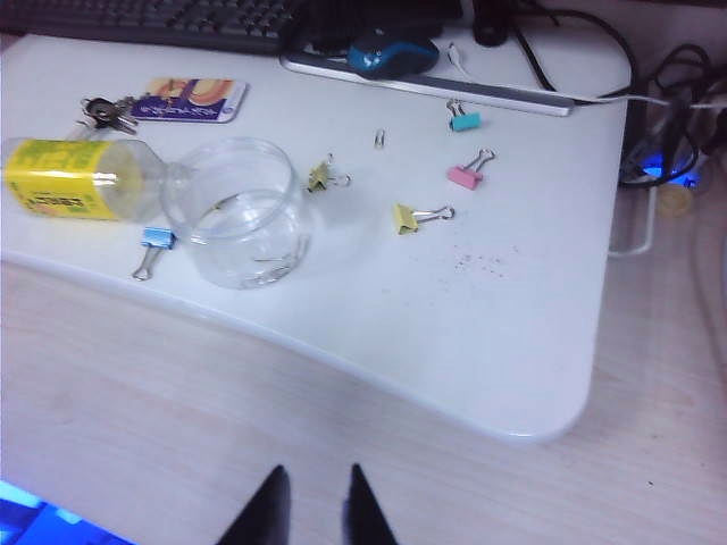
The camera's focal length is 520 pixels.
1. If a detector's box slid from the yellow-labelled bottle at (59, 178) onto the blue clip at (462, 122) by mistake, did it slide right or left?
Right
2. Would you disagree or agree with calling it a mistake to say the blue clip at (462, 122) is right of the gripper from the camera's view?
Disagree
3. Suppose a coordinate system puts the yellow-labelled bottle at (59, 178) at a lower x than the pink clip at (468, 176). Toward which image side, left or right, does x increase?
Right
